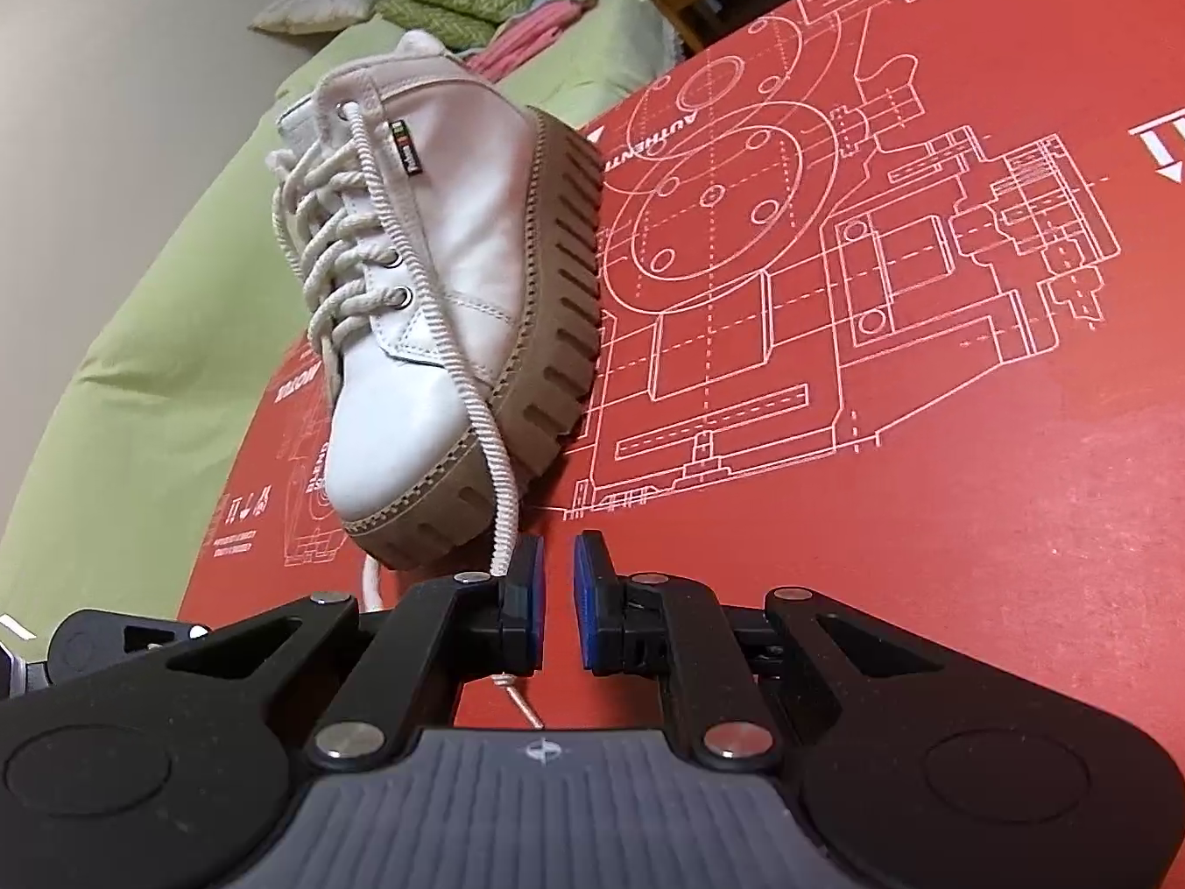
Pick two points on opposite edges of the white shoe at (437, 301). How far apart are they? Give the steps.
Real span ≈ 12.2 cm
Opposite edges: (305, 300), (598, 304)
Apparent span = √((598 − 305)² + (304 − 300)²) = 293 px
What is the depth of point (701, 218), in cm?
24.6
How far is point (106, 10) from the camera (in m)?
1.34
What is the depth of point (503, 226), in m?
0.25
